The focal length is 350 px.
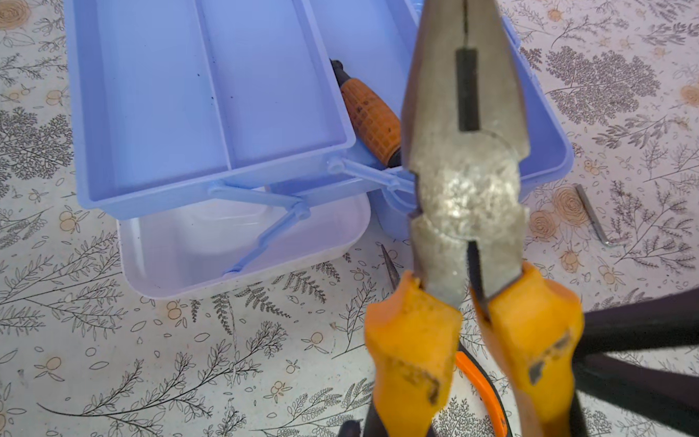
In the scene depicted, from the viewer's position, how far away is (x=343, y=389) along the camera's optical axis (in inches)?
10.07

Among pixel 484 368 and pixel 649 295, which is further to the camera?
pixel 649 295

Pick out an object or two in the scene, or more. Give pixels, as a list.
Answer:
- white lid (237, 245)

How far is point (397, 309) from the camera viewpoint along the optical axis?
0.069m

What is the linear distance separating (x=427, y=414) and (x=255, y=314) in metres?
0.228

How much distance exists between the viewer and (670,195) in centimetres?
33.0

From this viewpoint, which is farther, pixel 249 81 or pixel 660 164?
pixel 660 164

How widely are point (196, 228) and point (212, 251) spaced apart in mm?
23

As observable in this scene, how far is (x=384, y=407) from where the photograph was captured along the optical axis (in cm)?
7.0

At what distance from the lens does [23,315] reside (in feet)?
0.895

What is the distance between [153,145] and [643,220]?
16.29 inches

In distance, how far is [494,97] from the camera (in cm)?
6.3

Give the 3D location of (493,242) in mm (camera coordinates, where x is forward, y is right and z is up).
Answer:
(67, 29, -5)

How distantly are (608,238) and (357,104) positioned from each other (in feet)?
0.884

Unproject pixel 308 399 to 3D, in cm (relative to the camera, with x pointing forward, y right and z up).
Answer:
(25.3, -2.9, -12.4)

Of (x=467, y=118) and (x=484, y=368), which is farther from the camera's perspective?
(x=484, y=368)

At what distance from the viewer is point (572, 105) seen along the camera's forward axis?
1.214 ft

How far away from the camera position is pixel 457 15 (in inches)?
2.45
